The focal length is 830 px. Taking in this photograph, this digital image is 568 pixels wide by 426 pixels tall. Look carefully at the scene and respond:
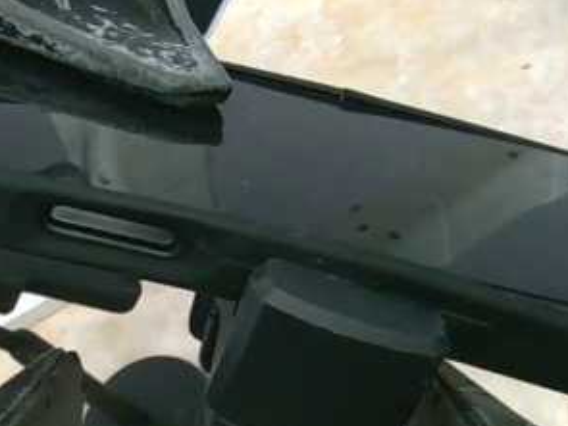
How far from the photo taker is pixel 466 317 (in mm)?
108

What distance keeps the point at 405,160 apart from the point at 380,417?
0.048 m

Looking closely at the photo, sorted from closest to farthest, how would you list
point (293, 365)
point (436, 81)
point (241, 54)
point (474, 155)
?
point (293, 365)
point (474, 155)
point (436, 81)
point (241, 54)

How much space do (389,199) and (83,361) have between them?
56.3cm

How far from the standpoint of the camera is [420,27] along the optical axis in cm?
69.7

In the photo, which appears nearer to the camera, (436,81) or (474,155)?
(474,155)

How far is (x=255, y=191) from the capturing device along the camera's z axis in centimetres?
11.6

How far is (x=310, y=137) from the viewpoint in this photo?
5.44 inches

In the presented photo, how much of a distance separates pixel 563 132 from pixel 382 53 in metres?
0.177

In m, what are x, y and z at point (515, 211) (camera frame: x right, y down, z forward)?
(0.035, 0.000, 0.131)

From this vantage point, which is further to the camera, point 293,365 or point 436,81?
point 436,81

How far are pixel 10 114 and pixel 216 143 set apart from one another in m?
0.031

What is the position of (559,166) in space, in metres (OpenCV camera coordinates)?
(0.048, -0.008, 0.151)

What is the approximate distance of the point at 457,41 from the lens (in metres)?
0.671

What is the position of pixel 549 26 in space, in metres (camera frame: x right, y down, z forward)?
(0.197, -0.138, 0.640)

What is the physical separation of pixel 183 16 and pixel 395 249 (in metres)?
0.071

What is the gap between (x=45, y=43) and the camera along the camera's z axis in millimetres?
143

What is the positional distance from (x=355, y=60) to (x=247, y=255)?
0.617 meters

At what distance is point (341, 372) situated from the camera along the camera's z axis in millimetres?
103

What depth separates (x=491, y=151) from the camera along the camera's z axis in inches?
5.90

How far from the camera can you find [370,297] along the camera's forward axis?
107 mm

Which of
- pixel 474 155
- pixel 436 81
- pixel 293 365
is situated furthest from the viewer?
pixel 436 81
